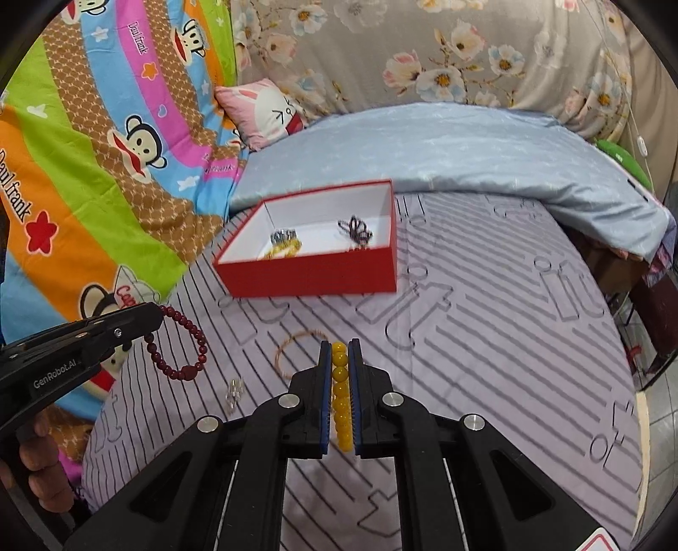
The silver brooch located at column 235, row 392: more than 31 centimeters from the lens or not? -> No.
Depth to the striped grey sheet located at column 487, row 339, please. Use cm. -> 22.6
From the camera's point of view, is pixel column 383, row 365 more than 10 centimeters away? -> Yes.
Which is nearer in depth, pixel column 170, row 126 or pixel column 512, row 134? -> pixel column 170, row 126
